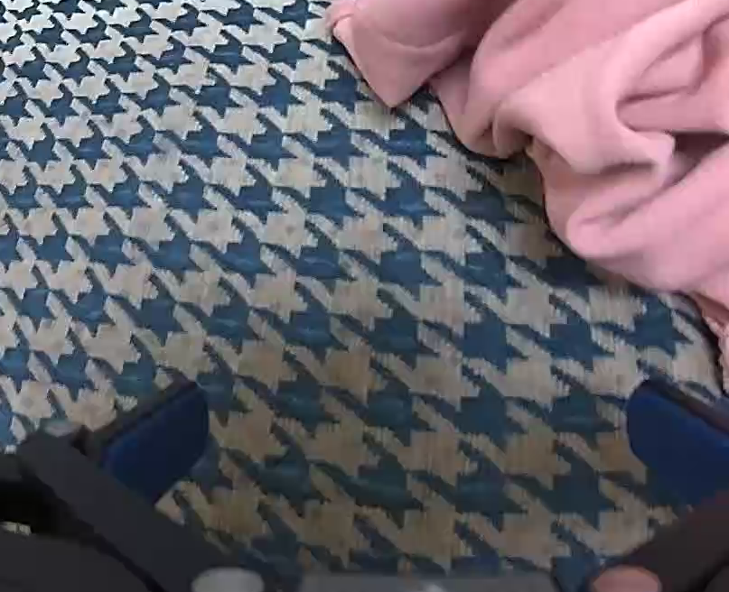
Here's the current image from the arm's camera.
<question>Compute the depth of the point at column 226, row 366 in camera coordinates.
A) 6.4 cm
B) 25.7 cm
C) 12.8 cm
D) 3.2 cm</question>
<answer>B</answer>
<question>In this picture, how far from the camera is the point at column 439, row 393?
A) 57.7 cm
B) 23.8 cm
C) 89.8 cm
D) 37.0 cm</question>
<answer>B</answer>
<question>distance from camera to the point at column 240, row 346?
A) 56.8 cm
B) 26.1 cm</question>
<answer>B</answer>
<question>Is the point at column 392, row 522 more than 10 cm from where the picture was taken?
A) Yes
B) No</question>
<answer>A</answer>
